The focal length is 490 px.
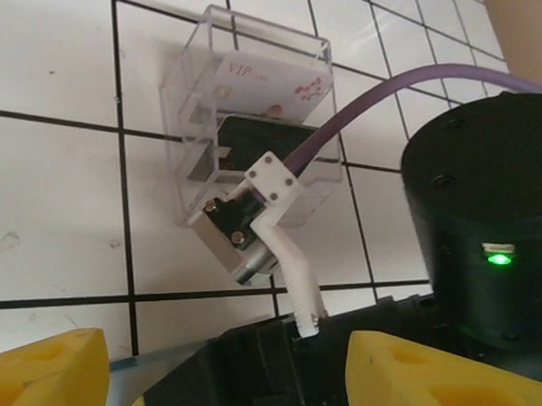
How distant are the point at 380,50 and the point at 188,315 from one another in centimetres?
36.0

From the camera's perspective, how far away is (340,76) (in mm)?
455

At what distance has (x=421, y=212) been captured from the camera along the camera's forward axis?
14.7 centimetres

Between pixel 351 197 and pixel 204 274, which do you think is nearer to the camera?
pixel 204 274

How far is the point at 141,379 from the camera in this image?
9.87 inches

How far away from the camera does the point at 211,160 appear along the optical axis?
0.897 ft

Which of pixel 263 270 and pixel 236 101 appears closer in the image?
pixel 263 270

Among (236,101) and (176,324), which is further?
(236,101)

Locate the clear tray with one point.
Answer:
[198, 72]

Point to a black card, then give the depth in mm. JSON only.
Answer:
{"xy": [254, 141], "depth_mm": 299}

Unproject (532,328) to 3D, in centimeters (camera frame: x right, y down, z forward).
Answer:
(7.6, 3.6, 15.4)

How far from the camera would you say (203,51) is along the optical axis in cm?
28.4

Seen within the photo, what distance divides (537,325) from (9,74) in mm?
266

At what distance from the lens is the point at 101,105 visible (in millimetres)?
286

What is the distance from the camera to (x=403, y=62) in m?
0.54

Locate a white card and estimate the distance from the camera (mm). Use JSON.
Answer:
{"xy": [273, 79], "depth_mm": 303}

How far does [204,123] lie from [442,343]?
0.16 metres

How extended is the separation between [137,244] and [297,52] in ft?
0.73

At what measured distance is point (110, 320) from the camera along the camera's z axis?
25.2 centimetres

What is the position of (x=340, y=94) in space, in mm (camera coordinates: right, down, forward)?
(62, -98, 445)
